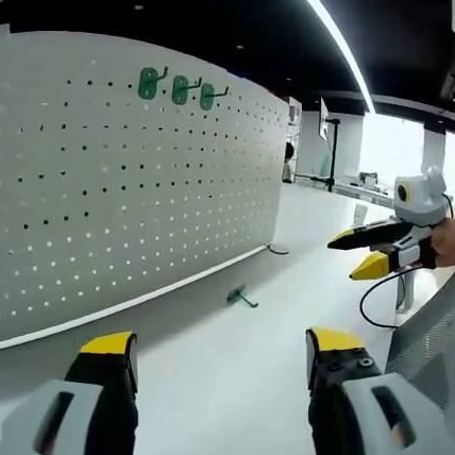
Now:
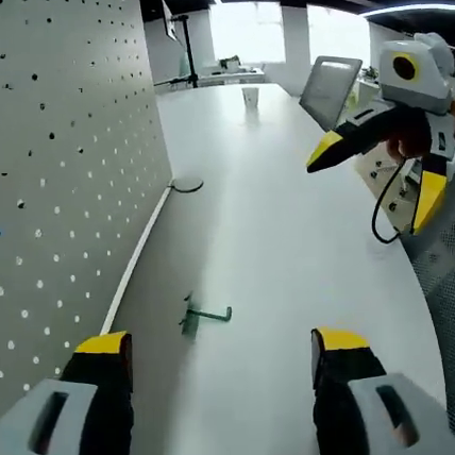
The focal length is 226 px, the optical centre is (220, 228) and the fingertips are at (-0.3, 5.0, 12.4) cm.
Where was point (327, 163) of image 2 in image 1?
[342, 246]
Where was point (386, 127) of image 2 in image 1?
[388, 234]
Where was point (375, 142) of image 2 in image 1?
[379, 243]
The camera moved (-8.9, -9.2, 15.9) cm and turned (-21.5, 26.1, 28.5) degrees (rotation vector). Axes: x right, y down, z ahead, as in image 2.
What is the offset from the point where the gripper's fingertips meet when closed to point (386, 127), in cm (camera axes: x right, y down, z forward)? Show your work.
Same point in image 1: (388, 234)
Lens distortion: large, but it has little effect on this depth
With the camera's turn undone = (388, 234) rotated by (21.5, -26.1, -28.5) degrees = (239, 102)
Disparity in x = 239 - 386 = -147 px
Pixels from centre = 239 - 220 = 19 px
Depth = (focal length · move right - pixels from centre · move ahead) / disparity = (226 · (-8.9) - 19 · 15.9) / (-147) = (-2011.4 - 302.1) / (-147) = -2313.5 / (-147) = 15.7 cm
Right of the camera ≈ 16.1 cm
Down from the camera ≈ -9.9 cm
Offset = (right, down, depth) - fingertips = (16.1, -9.9, 15.7) - (-0.3, 5.0, 12.4) = (16.4, -14.9, 3.3) cm
Between the fingers? no
